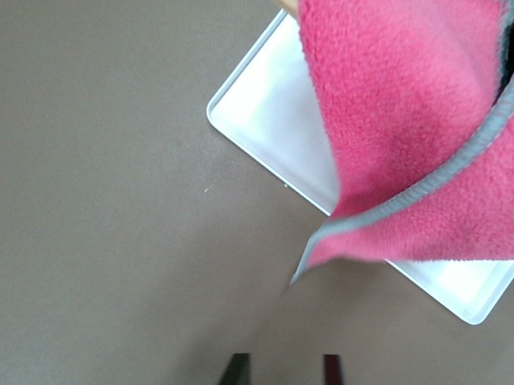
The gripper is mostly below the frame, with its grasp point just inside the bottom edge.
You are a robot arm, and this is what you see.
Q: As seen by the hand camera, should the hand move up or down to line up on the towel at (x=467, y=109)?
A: Up
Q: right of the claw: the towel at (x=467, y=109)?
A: Yes
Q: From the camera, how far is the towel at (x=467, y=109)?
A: About 11.6 centimeters
